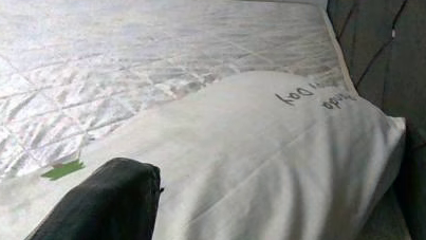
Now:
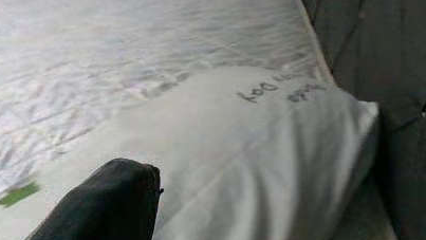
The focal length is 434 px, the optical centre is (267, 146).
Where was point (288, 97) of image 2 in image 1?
[323, 104]
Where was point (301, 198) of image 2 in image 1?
[334, 199]
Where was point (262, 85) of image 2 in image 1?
[299, 89]
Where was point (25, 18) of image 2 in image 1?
[59, 8]
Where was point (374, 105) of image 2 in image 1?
[402, 120]
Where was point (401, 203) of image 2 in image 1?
[423, 216]
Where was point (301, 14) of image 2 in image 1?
[327, 29]
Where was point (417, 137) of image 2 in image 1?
out of view
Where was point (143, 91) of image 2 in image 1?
[171, 88]
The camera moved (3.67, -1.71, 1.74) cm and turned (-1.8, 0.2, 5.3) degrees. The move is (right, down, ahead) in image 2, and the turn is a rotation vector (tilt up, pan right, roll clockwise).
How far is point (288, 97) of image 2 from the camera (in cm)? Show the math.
Same point in image 1: (323, 104)
Lens distortion: small
Without the rotation = (323, 104) rotated by (1.8, -0.2, -5.3) degrees = (317, 85)
Disparity in x = 317 - 288 = 29 px
Pixels from centre = 317 - 267 = 50 px
Depth = (focal length * move right - pixels from centre * move ahead) / disparity = (434 * 3.67 - 50 * 1.74) / 29 = (1592.78 - 87) / 29 = 1505.78 / 29 = 51.9 cm
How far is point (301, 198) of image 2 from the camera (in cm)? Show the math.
Same point in image 1: (334, 199)
Lens distortion: small
Without the rotation = (334, 199) rotated by (1.8, -0.2, -5.3) degrees = (336, 179)
Disparity in x = 336 - 301 = 35 px
Pixels from centre = 336 - 267 = 69 px
Depth = (focal length * move right - pixels from centre * move ahead) / disparity = (434 * 3.67 - 69 * 1.74) / 35 = (1592.78 - 120.06) / 35 = 1472.72 / 35 = 42.1 cm
